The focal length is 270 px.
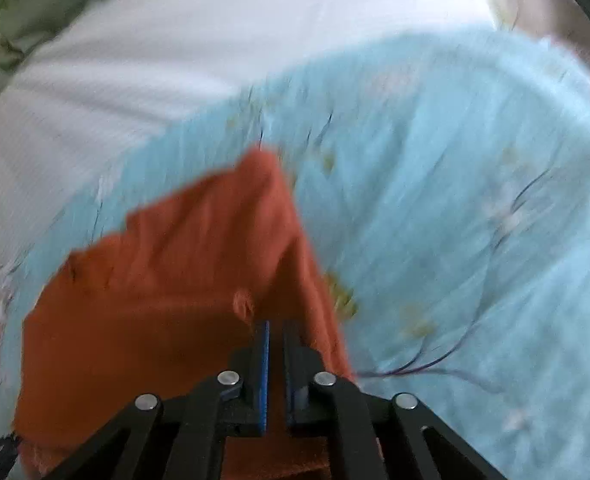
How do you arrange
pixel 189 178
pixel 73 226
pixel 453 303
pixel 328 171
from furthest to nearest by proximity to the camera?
pixel 73 226
pixel 189 178
pixel 328 171
pixel 453 303

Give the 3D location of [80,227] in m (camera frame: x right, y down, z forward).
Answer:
(-0.342, -0.028, 0.323)

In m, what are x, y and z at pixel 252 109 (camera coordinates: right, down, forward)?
(-0.051, -0.169, 0.309)

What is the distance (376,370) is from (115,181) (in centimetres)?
42.4

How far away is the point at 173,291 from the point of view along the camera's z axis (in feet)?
0.584

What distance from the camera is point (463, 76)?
21.6 cm

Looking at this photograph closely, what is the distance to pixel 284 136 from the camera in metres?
0.249

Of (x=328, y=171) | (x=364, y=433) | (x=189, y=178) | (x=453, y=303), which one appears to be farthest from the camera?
(x=189, y=178)

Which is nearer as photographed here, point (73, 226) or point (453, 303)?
point (453, 303)

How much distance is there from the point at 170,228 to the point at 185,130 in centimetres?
20.3

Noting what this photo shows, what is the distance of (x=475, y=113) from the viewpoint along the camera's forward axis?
0.184 metres

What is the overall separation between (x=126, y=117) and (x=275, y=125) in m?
0.249

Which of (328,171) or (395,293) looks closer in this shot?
(395,293)

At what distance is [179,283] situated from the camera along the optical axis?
180 mm

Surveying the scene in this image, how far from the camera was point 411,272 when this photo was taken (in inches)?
5.52

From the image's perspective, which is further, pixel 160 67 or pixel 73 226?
pixel 73 226

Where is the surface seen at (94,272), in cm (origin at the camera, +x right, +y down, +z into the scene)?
(-22.1, 3.3, 23.0)

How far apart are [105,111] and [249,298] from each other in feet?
1.249

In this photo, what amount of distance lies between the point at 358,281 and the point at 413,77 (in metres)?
0.248

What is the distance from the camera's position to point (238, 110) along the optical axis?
0.322m

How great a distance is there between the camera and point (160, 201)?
238mm

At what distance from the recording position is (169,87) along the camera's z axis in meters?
0.313

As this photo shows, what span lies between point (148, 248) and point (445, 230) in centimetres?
23.7
